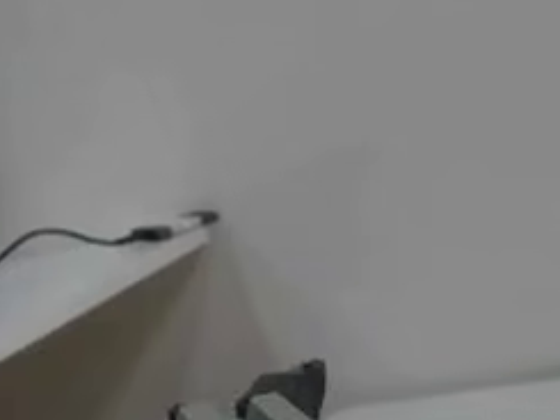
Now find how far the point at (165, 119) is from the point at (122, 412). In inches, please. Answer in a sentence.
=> The segment joining the point at (122, 412) and the point at (165, 119) has a length of 13.2 in.
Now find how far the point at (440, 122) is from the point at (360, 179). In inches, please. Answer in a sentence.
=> The segment joining the point at (360, 179) and the point at (440, 122) has a length of 3.8 in.
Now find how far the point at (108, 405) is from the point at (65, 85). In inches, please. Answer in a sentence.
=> The segment joining the point at (65, 85) and the point at (108, 405) has a length of 13.9 in.
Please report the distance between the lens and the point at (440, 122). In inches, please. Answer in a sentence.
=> The point at (440, 122) is at a depth of 27.5 in.
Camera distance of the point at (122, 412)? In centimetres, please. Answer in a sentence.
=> The point at (122, 412) sits 89.5 cm from the camera.
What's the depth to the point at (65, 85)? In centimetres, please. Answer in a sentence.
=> The point at (65, 85) is at a depth of 83.2 cm.
